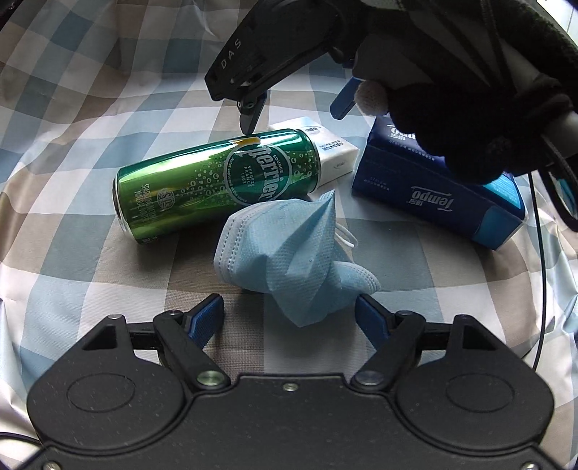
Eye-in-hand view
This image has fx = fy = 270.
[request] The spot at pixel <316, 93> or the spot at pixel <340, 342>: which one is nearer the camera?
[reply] The spot at pixel <340, 342>
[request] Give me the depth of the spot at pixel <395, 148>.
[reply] 18.6 centimeters
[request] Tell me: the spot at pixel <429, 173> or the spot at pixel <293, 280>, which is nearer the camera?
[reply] The spot at pixel <293, 280>
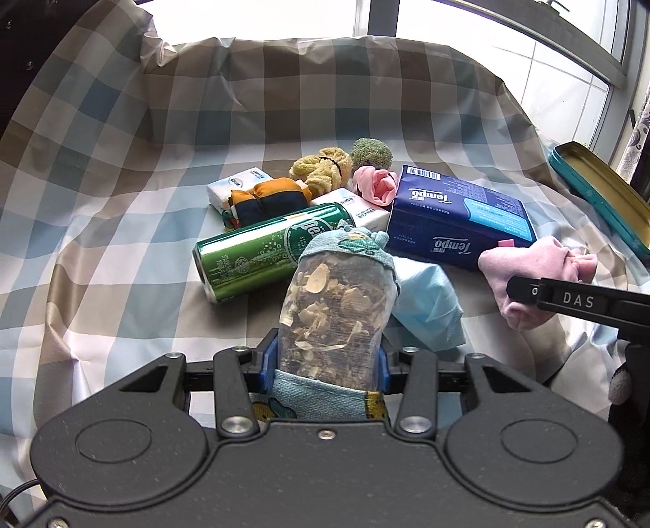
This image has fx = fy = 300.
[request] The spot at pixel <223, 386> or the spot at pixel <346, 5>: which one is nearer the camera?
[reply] The spot at pixel <223, 386>
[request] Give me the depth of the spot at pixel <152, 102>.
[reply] 40.1 centimeters
